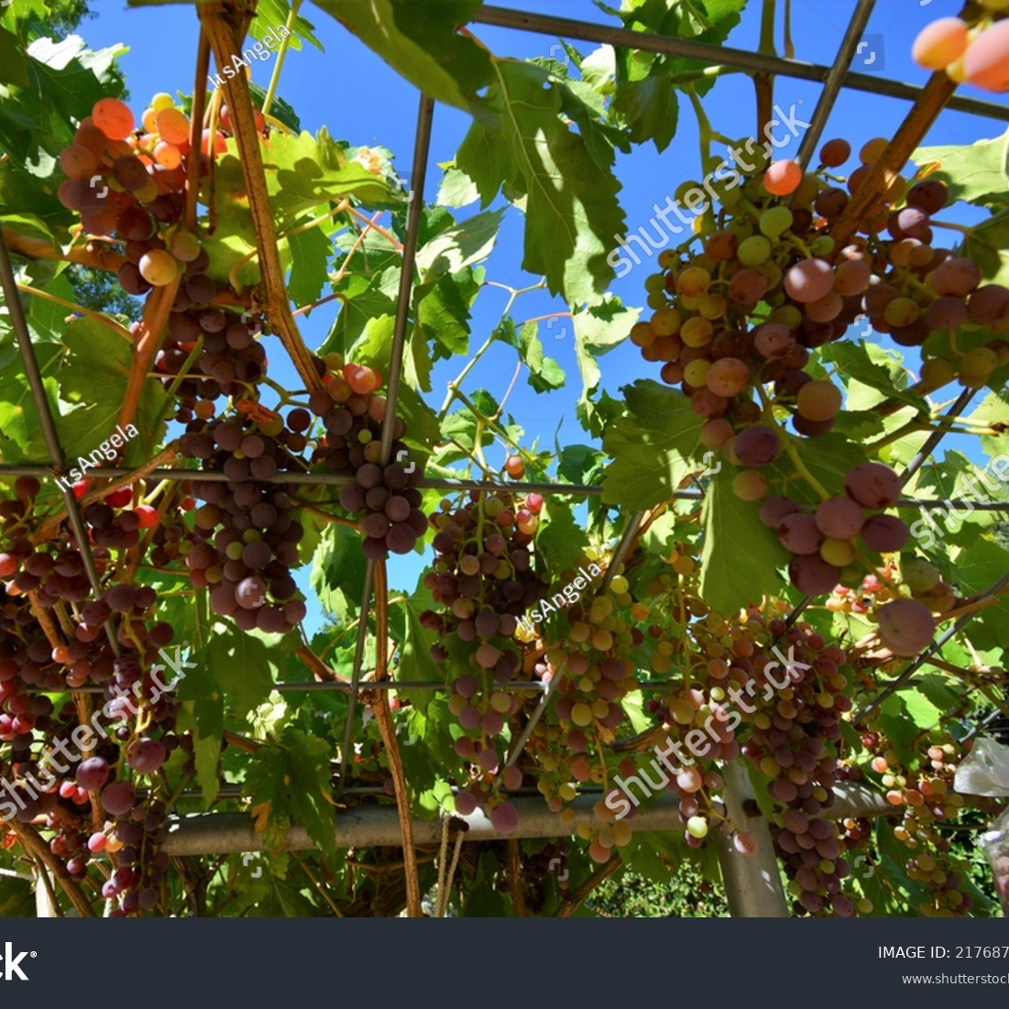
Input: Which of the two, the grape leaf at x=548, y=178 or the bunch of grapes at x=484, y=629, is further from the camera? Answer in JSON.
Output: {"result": "bunch of grapes"}
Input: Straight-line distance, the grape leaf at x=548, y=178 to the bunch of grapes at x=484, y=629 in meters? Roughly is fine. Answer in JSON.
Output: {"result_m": 0.36}
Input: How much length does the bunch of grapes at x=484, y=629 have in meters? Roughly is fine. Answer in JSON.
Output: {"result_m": 0.29}
